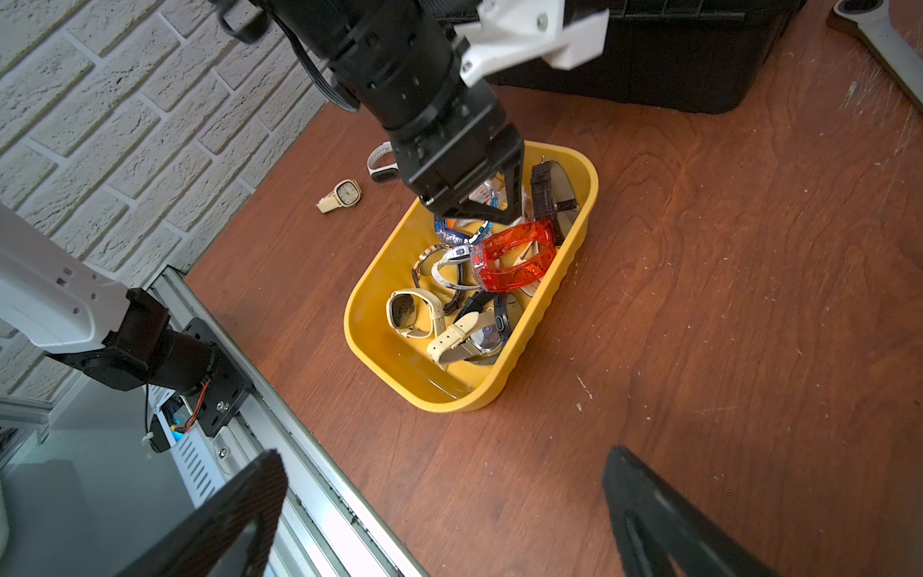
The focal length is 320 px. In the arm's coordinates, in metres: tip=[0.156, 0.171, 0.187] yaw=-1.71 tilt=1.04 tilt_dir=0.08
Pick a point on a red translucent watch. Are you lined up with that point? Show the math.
Red translucent watch: at (498, 279)
Where the gripper would land, going straight down: (536, 484)
Gap right in the picture ≈ -0.007 m
Gap up in the picture ≈ 0.140 m
Picture right, in the arm's axes = (cos(yaw), sin(yaw)) = (cos(-1.71), sin(-1.71)) = (-0.139, -0.990)
Picture up, in the arm's axes = (-sin(yaw), cos(yaw)) = (0.990, -0.139)
Move = gap right * picture right + gap up * picture up = -0.007 * (-0.139, -0.990) + 0.140 * (0.990, -0.139) = (0.140, -0.013) m
Target = tip + move = (0.156, 0.171) + (0.140, -0.013) = (0.296, 0.158) m
Distance to move = sqrt(0.140^2 + (-0.013)^2) = 0.141 m
Lined up (within 0.02 m)? 0.141 >= 0.02, so no
